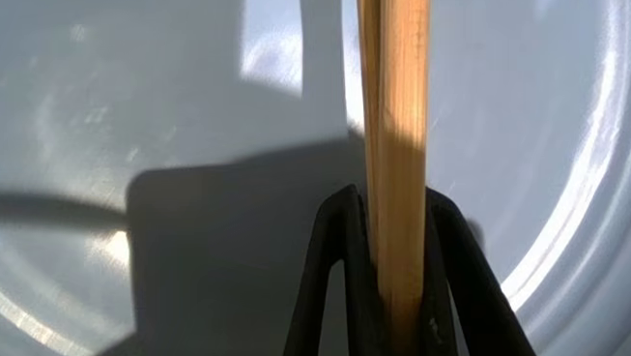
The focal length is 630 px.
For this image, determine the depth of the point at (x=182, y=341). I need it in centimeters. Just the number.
14.5

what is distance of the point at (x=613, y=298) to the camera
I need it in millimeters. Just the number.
150

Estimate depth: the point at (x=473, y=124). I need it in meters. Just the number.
0.148

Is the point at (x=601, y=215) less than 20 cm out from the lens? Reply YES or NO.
YES

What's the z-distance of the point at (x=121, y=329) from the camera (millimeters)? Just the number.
143

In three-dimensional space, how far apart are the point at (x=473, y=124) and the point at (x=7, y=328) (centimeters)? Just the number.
11.6

